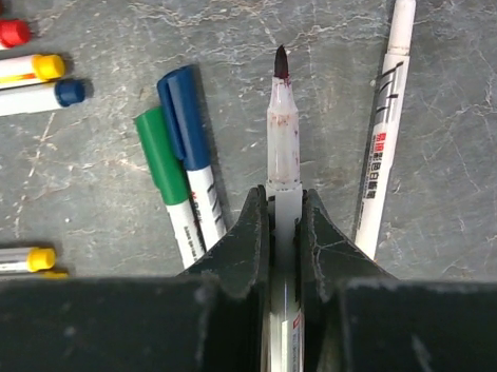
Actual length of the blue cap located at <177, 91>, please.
1.6 in.

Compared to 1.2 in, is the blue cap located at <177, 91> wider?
No.

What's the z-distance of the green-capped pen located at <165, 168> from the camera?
6.7 in.

